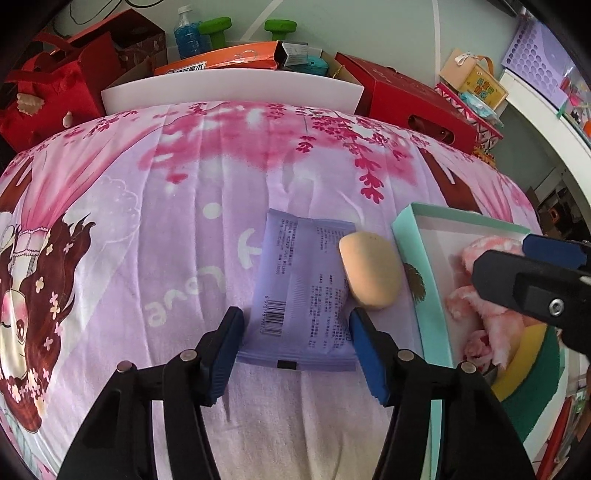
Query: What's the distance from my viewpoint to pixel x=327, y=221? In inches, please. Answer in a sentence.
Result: From the lens, pixel x=327, y=221 is about 6.1in away.
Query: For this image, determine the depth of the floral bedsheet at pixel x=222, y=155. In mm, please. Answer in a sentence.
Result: The range from the camera to the floral bedsheet at pixel x=222, y=155 is 177mm.
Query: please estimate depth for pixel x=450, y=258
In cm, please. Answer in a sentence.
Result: Pixel x=450, y=258 has a depth from the camera of 16.9cm.
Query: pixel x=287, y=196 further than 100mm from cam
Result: Yes
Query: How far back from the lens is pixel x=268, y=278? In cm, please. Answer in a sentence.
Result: The distance from the camera to pixel x=268, y=278 is 12.1cm.
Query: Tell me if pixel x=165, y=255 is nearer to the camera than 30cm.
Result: Yes
